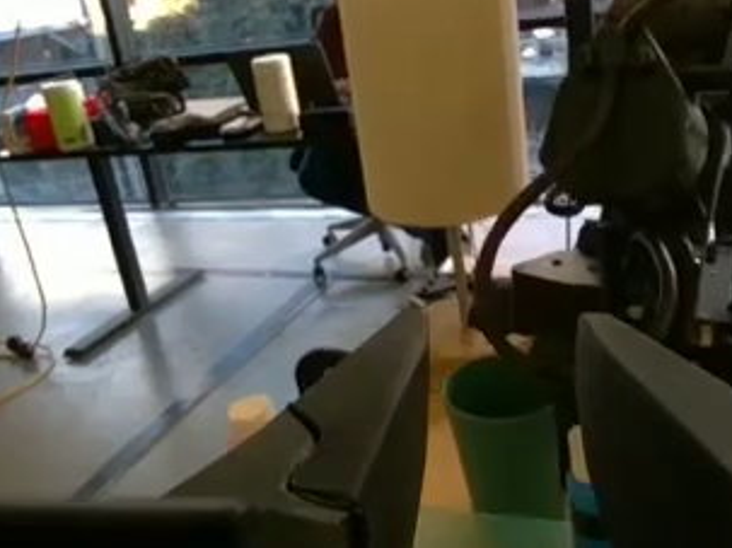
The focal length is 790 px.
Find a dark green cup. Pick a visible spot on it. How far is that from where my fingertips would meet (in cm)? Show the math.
Where the fingertips would meet: at (500, 347), depth ≈ 11.0 cm
Dark green cup: at (486, 435), depth ≈ 49.2 cm
Ahead = object depth - fingertip depth = 49.2 - 11.0 = 38.2 cm
Right of the fingertips ≈ 2.7 cm
Down from the fingertips ≈ 12.3 cm
Straight-line distance = √(ahead² + right² + down²) = √(38.2² + 2.7² + 12.3²) = 40.2 cm
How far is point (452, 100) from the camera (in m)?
0.668
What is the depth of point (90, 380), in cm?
270.9
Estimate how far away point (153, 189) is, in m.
4.375
